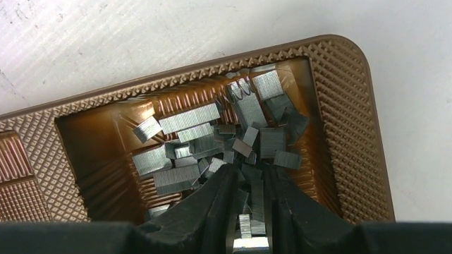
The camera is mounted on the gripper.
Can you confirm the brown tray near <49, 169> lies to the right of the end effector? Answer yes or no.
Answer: no
